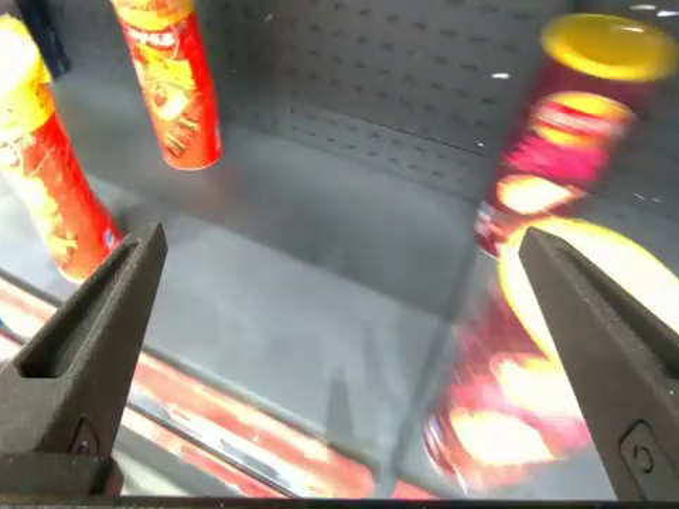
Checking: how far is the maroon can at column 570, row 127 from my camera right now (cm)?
33.7
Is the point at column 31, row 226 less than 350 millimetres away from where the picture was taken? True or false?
False.
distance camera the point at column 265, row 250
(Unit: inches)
18.4
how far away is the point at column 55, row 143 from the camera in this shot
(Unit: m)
0.347
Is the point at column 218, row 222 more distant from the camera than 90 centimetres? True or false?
False.
